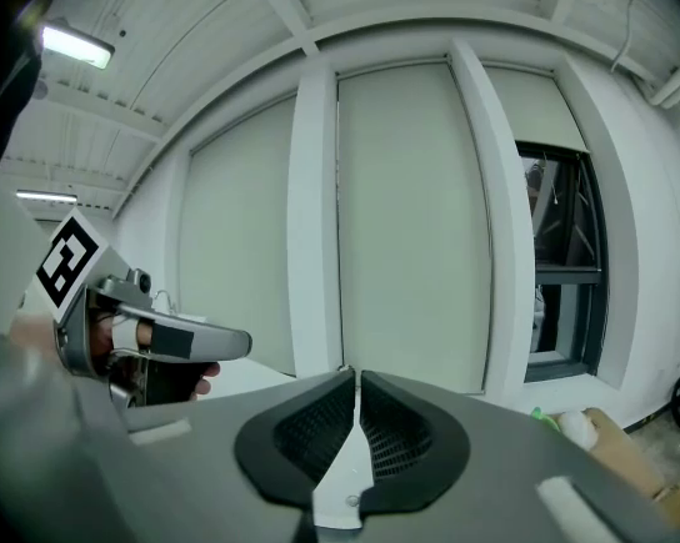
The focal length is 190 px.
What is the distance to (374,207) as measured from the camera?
0.968m

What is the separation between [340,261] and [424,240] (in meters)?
0.454

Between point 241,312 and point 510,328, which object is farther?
point 241,312

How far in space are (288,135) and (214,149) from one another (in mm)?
984

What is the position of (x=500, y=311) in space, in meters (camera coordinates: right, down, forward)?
(0.723, 0.175, 0.663)

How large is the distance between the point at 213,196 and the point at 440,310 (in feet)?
6.359

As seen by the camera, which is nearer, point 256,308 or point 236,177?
point 256,308

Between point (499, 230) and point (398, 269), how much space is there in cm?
52.0

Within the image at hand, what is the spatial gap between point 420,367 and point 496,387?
0.394 meters

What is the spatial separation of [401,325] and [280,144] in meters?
1.437

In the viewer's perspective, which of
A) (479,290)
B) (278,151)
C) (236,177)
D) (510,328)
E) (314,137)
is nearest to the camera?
(510,328)

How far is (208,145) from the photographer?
5.295ft

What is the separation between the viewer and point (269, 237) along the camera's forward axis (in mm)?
1199

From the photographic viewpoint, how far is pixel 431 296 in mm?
850

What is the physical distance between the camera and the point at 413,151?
35.15 inches

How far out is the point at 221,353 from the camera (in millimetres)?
124

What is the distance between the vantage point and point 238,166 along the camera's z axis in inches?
54.04

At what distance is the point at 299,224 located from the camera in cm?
95.3

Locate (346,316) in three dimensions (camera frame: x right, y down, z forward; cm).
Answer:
(3.5, 24.6, 101.3)

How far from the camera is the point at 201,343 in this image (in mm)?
113

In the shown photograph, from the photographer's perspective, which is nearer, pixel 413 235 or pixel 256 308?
pixel 413 235

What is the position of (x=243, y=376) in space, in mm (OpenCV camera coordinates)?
(-579, 600, 961)

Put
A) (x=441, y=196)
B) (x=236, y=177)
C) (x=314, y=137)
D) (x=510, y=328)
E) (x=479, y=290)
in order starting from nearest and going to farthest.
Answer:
1. (x=510, y=328)
2. (x=479, y=290)
3. (x=441, y=196)
4. (x=314, y=137)
5. (x=236, y=177)
